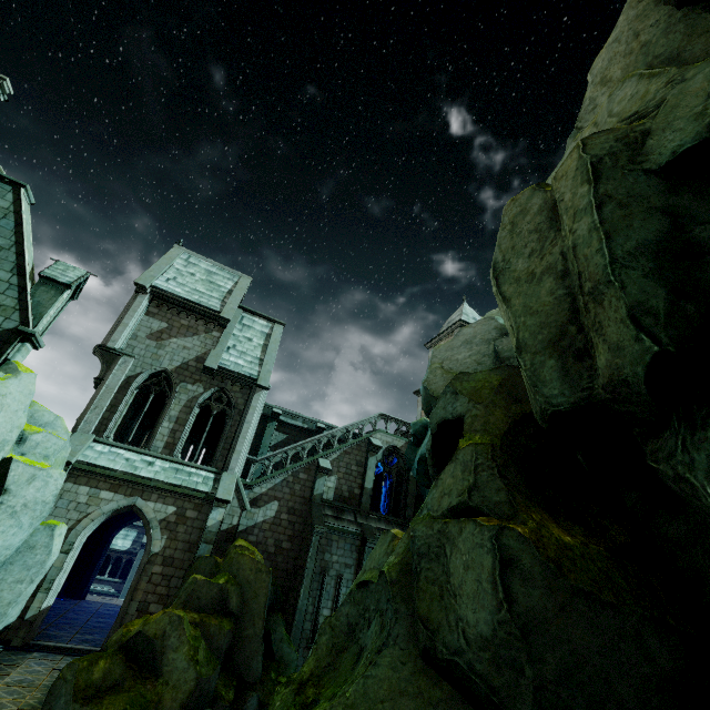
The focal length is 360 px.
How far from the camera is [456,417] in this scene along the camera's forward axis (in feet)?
27.6

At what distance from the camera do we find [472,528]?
220 inches

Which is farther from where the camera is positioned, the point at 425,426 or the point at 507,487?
the point at 425,426

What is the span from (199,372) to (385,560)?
1619 cm

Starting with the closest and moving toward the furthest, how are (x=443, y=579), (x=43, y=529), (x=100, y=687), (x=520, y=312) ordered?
(x=443, y=579) → (x=520, y=312) → (x=100, y=687) → (x=43, y=529)

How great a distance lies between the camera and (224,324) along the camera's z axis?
2152cm

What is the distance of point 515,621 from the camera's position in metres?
4.42

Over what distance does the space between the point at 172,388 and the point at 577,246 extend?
63.6 ft

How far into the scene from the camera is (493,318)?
48.4 feet

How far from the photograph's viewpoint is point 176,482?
54.7 ft

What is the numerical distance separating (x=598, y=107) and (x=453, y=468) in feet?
29.3

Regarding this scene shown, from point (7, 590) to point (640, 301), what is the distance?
1793 cm

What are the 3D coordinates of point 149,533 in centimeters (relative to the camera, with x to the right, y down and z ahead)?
(-906, 784, 1563)

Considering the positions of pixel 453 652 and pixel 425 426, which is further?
pixel 425 426

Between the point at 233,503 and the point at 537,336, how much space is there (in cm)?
1713

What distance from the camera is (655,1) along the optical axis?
7664mm

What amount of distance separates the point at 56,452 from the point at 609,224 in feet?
57.3

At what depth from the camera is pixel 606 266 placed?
487 cm

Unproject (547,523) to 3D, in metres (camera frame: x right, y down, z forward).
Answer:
(3.02, 2.64, 5.57)

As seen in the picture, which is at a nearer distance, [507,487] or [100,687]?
[507,487]

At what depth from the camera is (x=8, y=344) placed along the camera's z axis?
482 inches

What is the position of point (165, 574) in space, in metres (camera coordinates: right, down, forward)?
(-8.13, 9.42, 15.27)

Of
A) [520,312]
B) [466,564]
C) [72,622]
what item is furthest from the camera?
[72,622]
